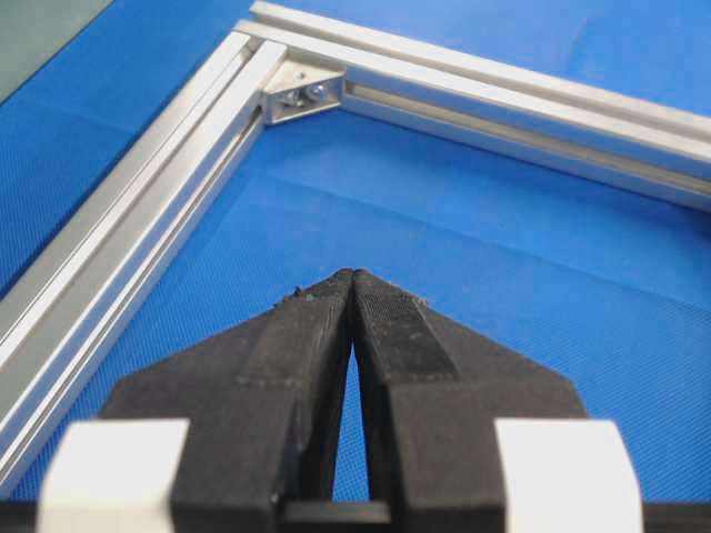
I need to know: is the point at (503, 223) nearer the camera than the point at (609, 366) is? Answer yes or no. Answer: No.
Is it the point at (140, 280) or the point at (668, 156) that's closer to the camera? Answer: The point at (140, 280).
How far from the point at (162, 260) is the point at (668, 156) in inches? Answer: ~8.3 in.
